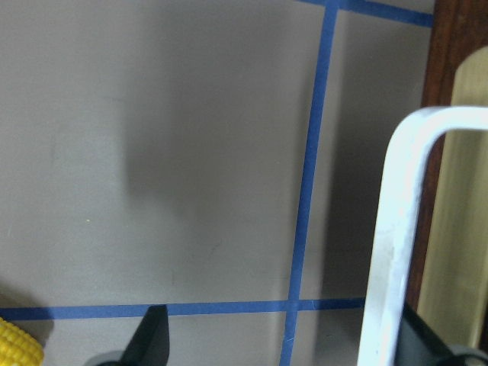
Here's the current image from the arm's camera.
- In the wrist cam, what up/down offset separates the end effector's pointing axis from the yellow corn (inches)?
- down: 2.2 inches
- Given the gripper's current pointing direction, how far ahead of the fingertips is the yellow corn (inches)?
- 2.3 inches
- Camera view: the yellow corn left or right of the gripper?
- left
